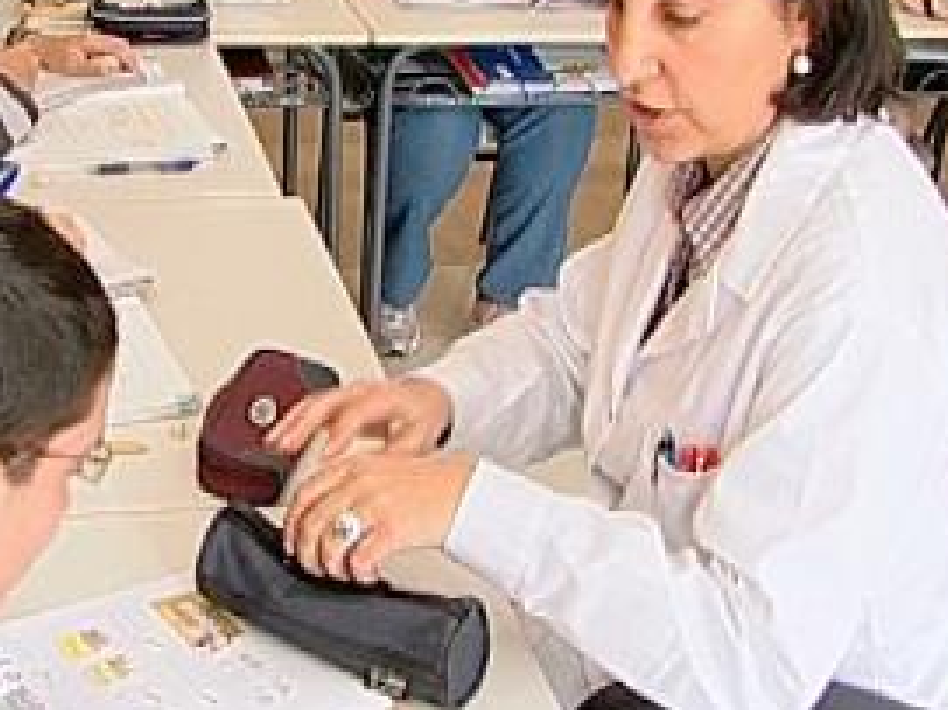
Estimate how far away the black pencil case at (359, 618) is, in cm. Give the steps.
Opposite edges: (199, 553), (487, 669)
Real span ≈ 21.6 cm
Apparent span = sqrt((487 - 199)^2 + (669 - 553)^2) = 310 px
Focal length ≈ 1920 px
Depth = focal length * real span / apparent span = 1920 * 21.6 / 310 = 133.8 cm
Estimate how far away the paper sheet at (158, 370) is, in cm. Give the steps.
Opposite edges: (135, 296), (135, 424)
Real span ≈ 12.1 cm
Apparent span = 424 - 296 = 128 px
Depth = focal length * real span / apparent span = 1920 * 12.1 / 128 = 181.5 cm
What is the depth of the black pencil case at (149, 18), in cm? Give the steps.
Opposite edges: (87, 20), (210, 20)
Real span ≈ 18.5 cm
Apparent span = 210 - 87 = 123 px
Depth = focal length * real span / apparent span = 1920 * 18.5 / 123 = 288.8 cm
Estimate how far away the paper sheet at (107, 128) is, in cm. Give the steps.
Opposite edges: (15, 154), (223, 141)
Real span ≈ 26.9 cm
Apparent span = sqrt((223 - 15)^2 + (154 - 141)^2) = 208 px
Depth = focal length * real span / apparent span = 1920 * 26.9 / 208 = 248.3 cm
